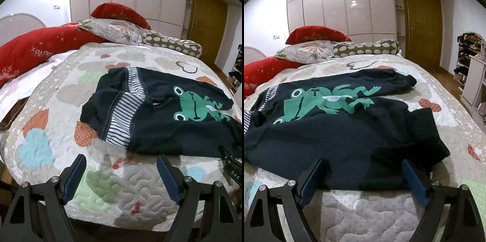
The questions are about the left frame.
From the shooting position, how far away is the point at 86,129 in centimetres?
21.3

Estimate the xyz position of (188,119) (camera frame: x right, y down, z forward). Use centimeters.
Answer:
(14.7, -0.5, 21.9)

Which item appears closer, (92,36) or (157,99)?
(157,99)

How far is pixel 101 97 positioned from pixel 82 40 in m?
0.62

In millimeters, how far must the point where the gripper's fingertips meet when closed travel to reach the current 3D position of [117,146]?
64

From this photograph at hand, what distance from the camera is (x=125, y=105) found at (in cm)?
20.5

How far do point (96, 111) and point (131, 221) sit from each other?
19.6 cm

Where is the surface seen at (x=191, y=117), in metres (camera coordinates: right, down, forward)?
(0.159, -0.009, 0.222)

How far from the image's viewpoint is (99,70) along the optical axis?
36.5 centimetres

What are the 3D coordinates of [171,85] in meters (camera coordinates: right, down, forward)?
(0.132, -0.093, 0.269)

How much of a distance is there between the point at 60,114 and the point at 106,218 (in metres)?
0.23

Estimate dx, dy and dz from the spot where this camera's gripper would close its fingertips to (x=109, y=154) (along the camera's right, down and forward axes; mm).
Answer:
(-19, 17, 54)

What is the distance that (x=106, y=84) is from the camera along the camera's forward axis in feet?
0.87

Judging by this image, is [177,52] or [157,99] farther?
[177,52]

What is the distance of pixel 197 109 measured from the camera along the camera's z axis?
0.23 m

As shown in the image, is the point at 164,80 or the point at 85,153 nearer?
the point at 85,153

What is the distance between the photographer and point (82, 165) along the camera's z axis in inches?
3.88

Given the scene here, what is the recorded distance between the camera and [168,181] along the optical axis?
0.08 metres

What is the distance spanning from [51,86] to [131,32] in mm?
632

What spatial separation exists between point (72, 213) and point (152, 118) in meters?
0.23

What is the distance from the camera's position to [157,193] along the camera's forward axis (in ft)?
0.48

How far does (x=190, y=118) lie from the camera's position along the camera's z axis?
21.9 centimetres

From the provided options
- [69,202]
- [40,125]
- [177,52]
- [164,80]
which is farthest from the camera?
[177,52]

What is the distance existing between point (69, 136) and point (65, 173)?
0.14 m

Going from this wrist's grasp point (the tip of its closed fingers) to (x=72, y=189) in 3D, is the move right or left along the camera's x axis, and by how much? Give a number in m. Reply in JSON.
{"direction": "left", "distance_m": 0.037}

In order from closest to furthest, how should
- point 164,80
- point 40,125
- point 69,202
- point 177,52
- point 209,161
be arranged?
point 69,202 < point 209,161 < point 40,125 < point 164,80 < point 177,52

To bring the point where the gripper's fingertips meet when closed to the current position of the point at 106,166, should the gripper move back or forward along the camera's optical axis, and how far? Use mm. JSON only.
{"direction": "forward", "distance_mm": 41}
